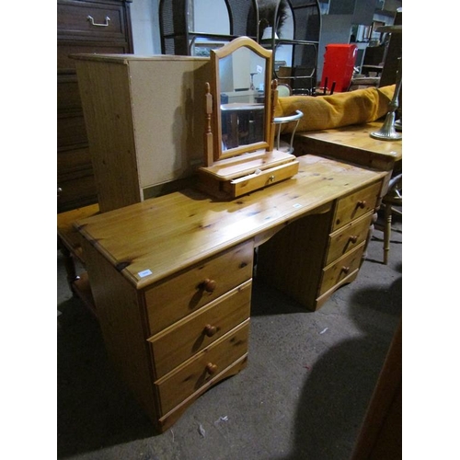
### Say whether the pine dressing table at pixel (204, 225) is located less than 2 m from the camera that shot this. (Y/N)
Y

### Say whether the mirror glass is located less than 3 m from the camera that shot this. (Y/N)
Y

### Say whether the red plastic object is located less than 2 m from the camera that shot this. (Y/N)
N

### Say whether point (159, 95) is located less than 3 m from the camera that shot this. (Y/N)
Y

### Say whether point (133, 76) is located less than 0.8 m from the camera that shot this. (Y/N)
N

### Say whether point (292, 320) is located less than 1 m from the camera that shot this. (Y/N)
N

